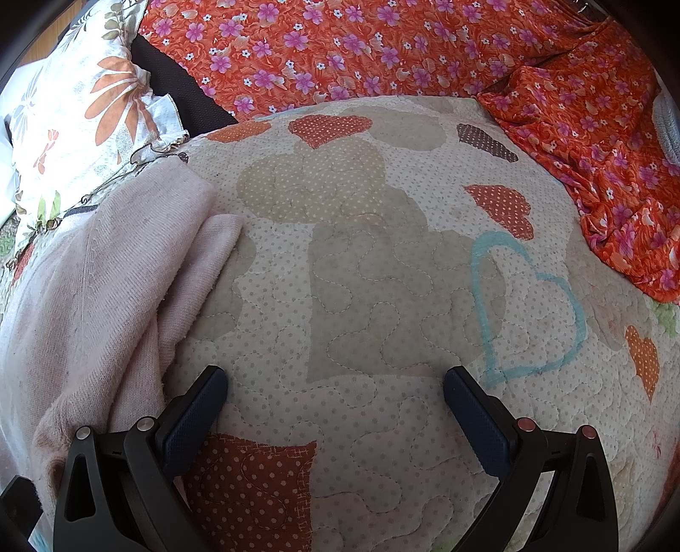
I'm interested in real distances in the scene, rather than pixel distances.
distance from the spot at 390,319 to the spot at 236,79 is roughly 394 millimeters
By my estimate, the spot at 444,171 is 179 millimeters from the camera.
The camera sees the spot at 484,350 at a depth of 109 millimeters.
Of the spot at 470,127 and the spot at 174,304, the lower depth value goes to the spot at 174,304.
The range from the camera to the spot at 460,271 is 134 millimeters.
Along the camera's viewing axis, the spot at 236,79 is 267 millimeters out.
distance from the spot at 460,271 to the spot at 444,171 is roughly 97 millimeters
